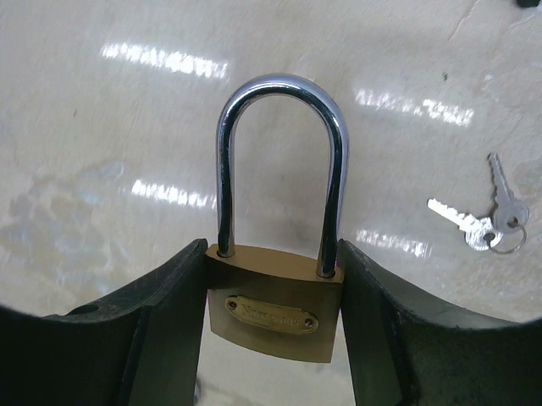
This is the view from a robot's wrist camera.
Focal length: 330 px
> How far off is point (46, 169) from whoever took this picture (centimetres)? Format: JSON
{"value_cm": 20.6}
> what depth is point (26, 202) at
Give it in centimetres. Format: JSON
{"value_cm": 21.5}
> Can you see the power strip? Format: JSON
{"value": false}
> Where in the image can you see the brass padlock? Format: JSON
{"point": [273, 311]}
